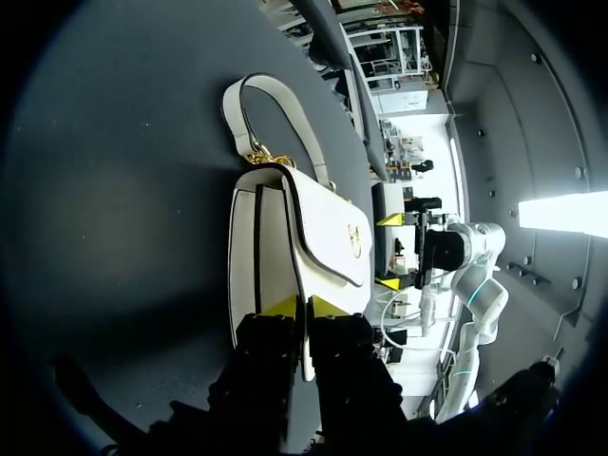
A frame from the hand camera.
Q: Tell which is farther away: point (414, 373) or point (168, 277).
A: point (414, 373)
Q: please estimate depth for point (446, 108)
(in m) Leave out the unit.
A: 3.598
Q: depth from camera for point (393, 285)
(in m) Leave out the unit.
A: 0.299
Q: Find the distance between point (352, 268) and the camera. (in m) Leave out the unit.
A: 0.160
